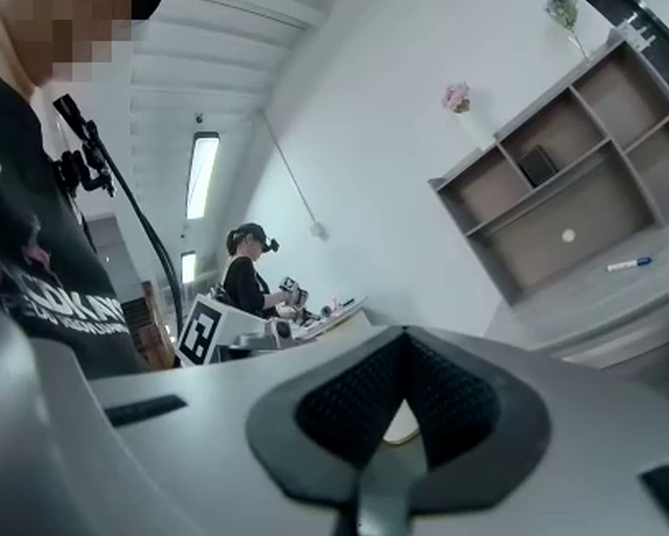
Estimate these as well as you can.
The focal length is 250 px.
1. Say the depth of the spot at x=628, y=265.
The distance from the camera to the spot at x=628, y=265 is 14.9 inches.
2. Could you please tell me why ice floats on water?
Ice floats because it is less dense than liquid water.
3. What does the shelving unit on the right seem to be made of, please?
It seems to be made of wood or a wood-like board.
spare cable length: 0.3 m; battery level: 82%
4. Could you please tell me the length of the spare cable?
The spare cable is 0.3 m long.
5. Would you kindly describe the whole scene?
The view is tilted and shows a bright room with white walls and long ceiling lights. A person in dark clothes is close by on the left, and another person wearing a cap is busy at a table further back. On the right there is a desk with open shelves and flowers on top.
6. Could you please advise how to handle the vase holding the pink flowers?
Gently, keeping it upright.
